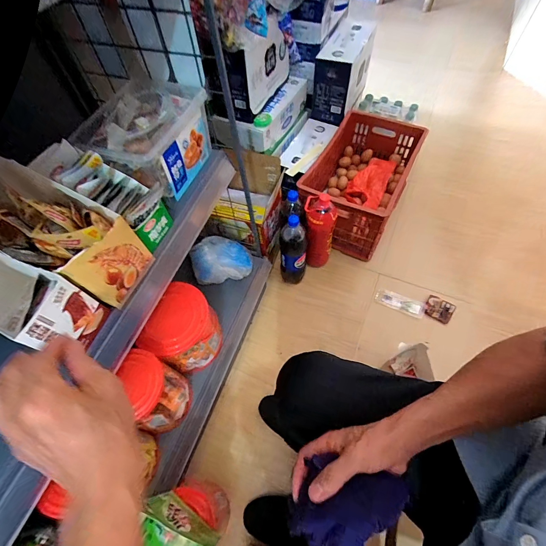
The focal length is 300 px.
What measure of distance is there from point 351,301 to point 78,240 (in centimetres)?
83.3

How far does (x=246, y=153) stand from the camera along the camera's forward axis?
2.929 feet

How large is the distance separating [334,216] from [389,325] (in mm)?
391

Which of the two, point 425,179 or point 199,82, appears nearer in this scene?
point 199,82

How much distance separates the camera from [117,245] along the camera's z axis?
0.395 metres

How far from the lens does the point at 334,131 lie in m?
1.146

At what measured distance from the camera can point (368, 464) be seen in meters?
0.313

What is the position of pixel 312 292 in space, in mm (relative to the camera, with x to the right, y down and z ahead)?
(138, 67, 1041)

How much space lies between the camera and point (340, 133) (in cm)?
115.4

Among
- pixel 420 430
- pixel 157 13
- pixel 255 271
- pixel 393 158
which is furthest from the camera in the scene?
pixel 393 158

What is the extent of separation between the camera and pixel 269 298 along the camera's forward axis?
103.4 centimetres

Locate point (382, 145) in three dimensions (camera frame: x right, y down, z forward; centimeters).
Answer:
(42.8, -49.7, 117.0)

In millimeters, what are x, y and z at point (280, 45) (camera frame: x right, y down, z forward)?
(21, -657, 863)

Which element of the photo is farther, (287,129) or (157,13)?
(287,129)

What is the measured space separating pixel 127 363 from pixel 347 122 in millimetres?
1090

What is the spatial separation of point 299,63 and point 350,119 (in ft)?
0.936

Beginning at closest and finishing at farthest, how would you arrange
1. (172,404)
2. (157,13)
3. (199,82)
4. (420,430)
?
(420,430)
(157,13)
(199,82)
(172,404)

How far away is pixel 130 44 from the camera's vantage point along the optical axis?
0.498m

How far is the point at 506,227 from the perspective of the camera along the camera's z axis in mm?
1109

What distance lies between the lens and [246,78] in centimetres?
82.5

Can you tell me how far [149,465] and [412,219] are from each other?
112.8 cm

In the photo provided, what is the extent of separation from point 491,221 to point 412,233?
0.293 metres
